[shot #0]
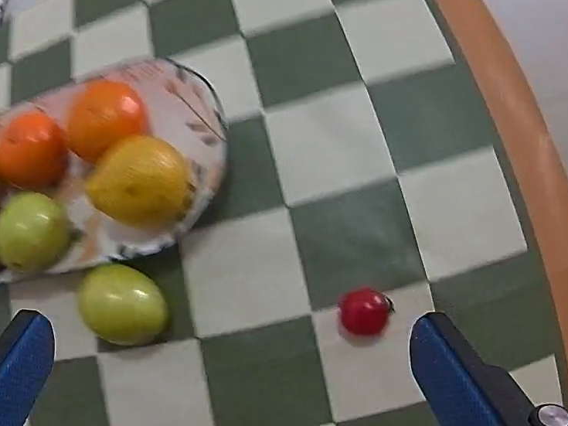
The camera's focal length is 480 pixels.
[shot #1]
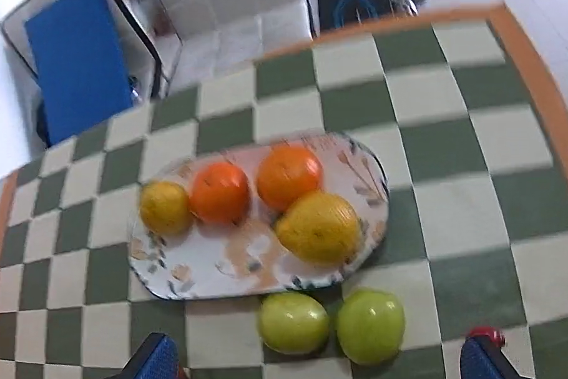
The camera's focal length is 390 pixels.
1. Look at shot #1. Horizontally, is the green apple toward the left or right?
right
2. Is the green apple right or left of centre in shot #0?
left
